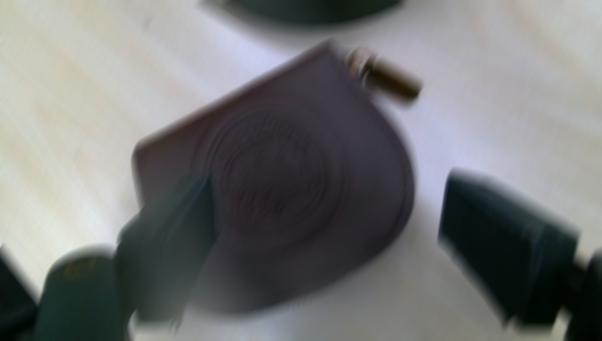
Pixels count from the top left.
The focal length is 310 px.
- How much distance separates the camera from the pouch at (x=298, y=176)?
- Around 11.6 cm
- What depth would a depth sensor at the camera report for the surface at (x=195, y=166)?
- Around 12.4 cm
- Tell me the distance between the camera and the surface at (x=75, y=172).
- Around 16.8 cm
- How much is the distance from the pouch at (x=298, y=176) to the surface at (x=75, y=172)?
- Around 13.3 cm
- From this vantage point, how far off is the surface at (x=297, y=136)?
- Around 11.8 cm
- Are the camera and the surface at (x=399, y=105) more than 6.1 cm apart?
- Yes
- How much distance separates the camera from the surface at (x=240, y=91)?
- Around 12.7 cm
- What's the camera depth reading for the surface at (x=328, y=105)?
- Around 11.8 cm
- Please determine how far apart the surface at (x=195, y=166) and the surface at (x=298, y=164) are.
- Around 4.2 cm
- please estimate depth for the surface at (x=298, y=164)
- Around 11.7 cm
